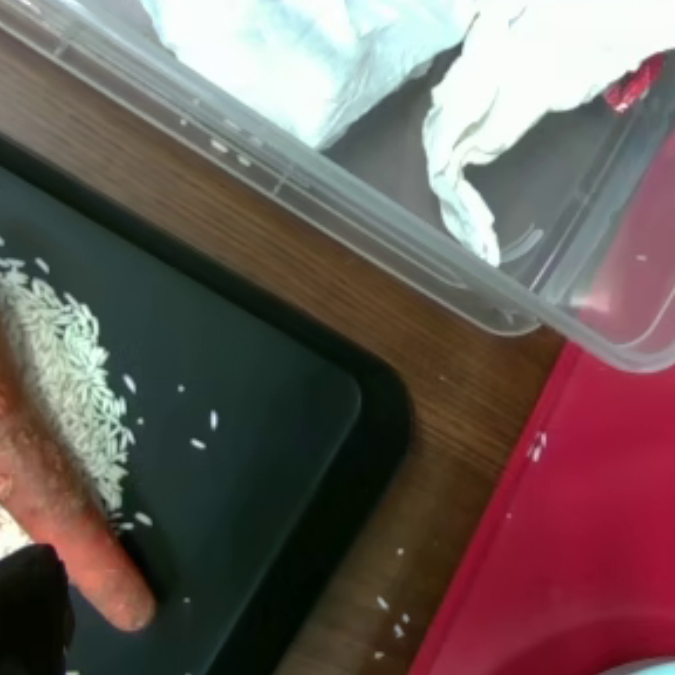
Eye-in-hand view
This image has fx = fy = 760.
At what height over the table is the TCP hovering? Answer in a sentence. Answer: The tips are 0.20 metres up.
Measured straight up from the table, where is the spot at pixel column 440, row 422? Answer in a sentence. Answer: It's 0.00 metres up.
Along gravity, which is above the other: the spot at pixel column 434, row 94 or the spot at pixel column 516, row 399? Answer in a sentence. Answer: The spot at pixel column 434, row 94 is higher.
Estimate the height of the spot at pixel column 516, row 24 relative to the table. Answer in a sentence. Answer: It's 0.03 metres up.
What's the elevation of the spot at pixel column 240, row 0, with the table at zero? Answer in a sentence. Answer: It's 0.03 metres up.
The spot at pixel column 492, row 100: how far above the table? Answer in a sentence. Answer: It's 0.03 metres up.
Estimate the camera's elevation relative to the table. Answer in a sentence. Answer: It's 0.29 metres up.
